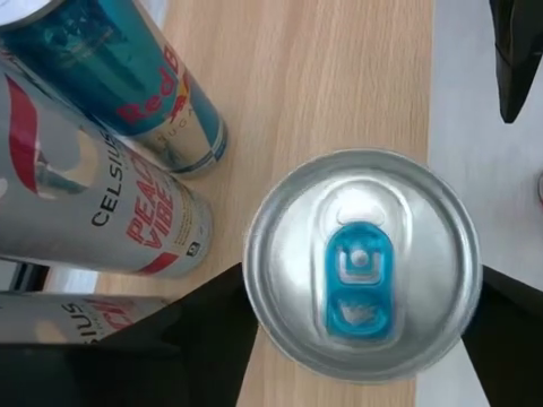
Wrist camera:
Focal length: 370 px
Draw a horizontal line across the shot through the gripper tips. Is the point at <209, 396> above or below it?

Below.

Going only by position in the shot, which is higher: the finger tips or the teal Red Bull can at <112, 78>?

The teal Red Bull can at <112, 78>.

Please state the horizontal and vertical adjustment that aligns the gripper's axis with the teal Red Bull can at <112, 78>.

Left by 8.6 cm, up by 5.4 cm.

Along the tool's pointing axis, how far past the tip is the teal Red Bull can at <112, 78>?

4.4 cm.

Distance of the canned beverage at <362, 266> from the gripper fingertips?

3.0 cm.

